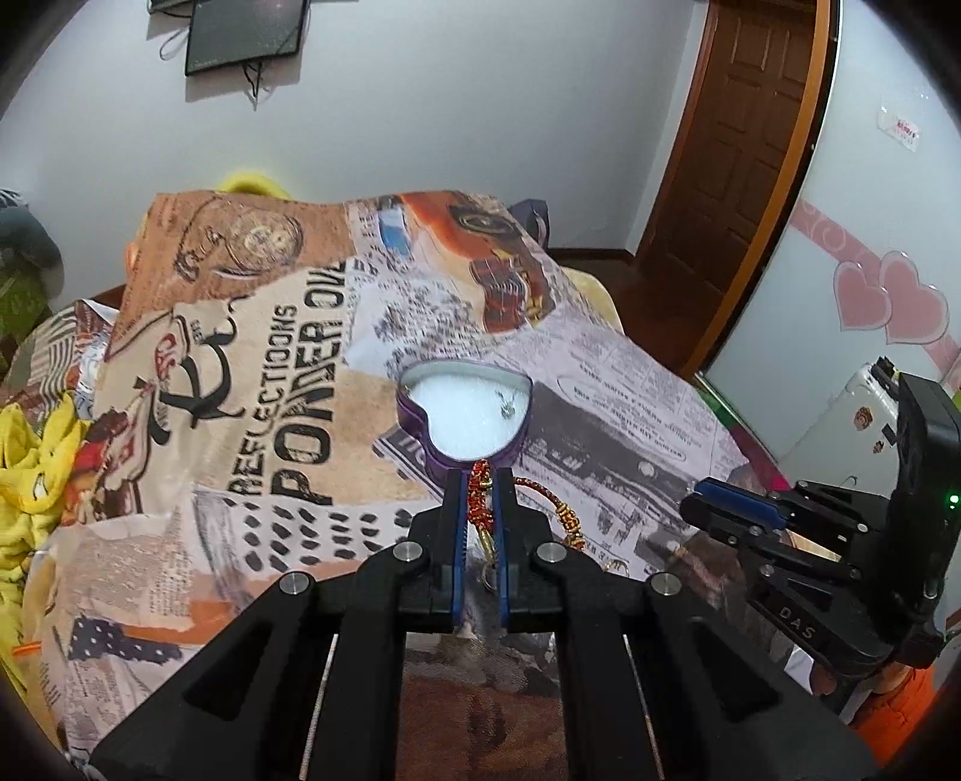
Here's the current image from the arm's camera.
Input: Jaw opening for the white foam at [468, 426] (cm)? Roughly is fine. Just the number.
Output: 7
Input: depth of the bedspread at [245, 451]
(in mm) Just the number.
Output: 210
